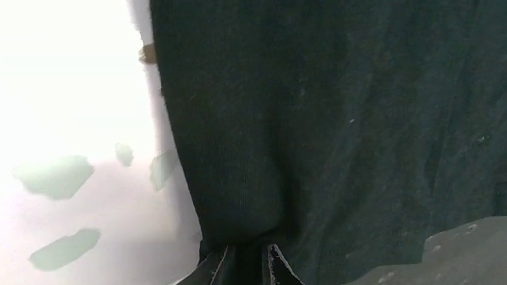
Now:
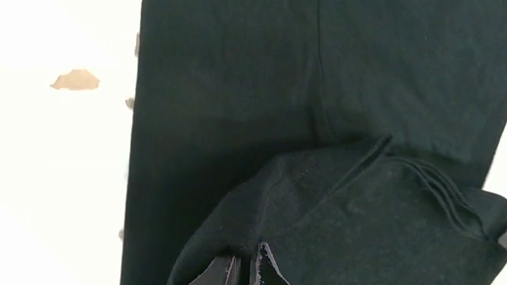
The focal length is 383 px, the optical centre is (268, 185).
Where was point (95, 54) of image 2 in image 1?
out of view
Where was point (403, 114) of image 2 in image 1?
out of view
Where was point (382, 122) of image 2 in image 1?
out of view
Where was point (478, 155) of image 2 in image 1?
out of view
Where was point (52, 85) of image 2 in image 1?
out of view
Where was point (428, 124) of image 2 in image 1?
out of view
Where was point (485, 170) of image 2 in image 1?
out of view
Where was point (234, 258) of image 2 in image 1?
on the gripper
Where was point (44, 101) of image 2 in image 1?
out of view
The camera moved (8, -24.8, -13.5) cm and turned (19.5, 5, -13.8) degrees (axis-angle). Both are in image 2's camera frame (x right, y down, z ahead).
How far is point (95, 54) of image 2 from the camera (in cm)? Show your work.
Same point in image 1: out of view, so can't triangulate
Depth by eye ~ 15.4 cm
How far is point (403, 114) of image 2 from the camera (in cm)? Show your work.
Same point in image 1: out of view, so can't triangulate
Depth by eye ~ 23.2 cm
